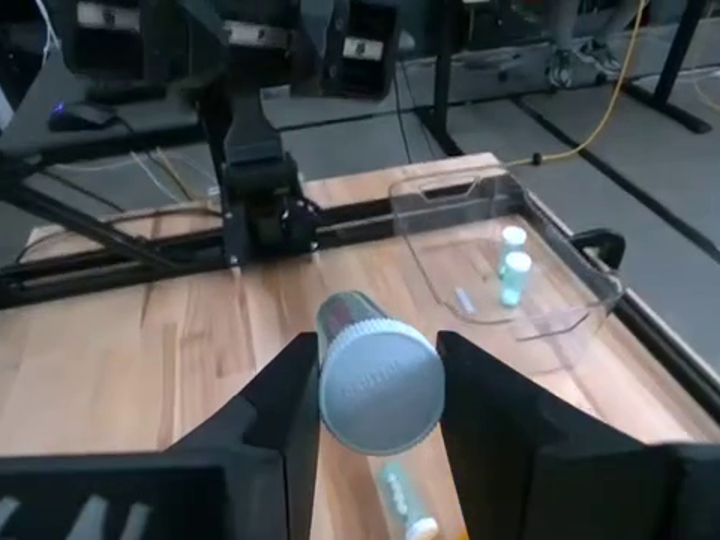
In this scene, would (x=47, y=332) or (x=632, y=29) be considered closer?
(x=47, y=332)

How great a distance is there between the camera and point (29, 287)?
600mm

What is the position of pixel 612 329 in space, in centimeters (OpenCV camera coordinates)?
(28.0, 6.6, 55.0)

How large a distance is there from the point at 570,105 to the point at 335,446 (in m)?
3.117

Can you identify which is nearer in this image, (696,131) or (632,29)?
(696,131)

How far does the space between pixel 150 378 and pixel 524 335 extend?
15.07 inches

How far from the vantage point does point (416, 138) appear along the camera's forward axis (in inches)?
107.71

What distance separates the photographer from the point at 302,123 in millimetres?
2926

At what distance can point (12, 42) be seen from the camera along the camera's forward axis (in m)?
2.898

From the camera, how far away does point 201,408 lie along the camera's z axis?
1.572ft

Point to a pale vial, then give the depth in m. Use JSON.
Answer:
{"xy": [404, 495], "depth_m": 0.410}

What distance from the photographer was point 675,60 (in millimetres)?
2815

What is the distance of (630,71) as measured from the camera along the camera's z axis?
3.311 m

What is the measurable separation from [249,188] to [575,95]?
10.309 ft

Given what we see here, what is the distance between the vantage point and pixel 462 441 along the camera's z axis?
8.9 centimetres

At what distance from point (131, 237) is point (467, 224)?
455 millimetres

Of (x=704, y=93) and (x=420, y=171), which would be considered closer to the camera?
(x=420, y=171)

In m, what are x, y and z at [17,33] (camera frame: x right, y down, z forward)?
(-2.144, -1.477, 2.887)
